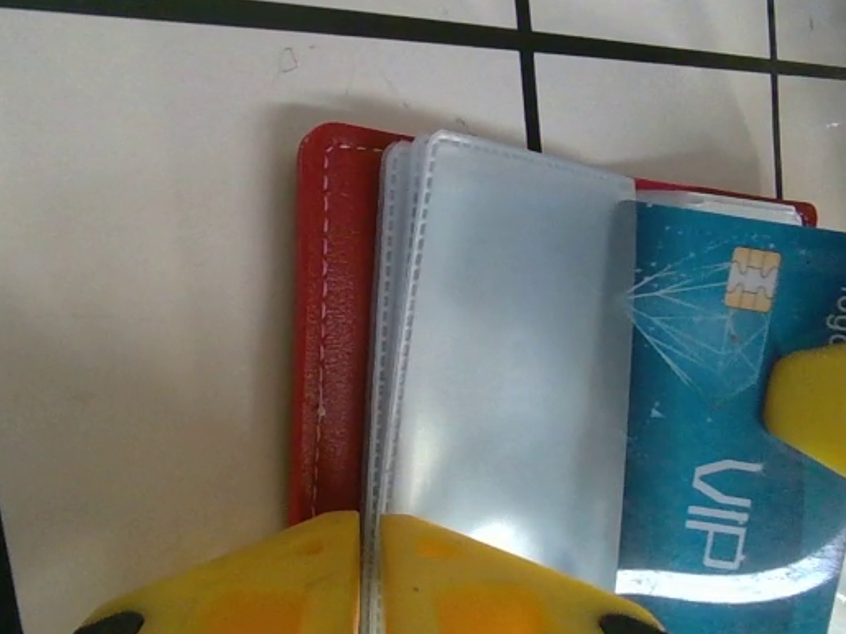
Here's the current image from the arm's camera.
Would a 10 millimetres forward shift leave the gripper's fingertips short of the blue VIP card at (x=738, y=523)?
Yes.
In the image, should the blue VIP card at (x=738, y=523) move up or down to reach the red cover at (x=339, y=156)?
up
Which way should the gripper move sideways to line up with the blue VIP card at (x=738, y=523), left or right?
right
Direction check: does moving the blue VIP card at (x=738, y=523) to the red cover at (x=339, y=156) mean going left or right in the image?
left
Is it true that advancing the gripper 50 millimetres would make its fingertips overshoot the red cover at (x=339, y=156)?
Yes.
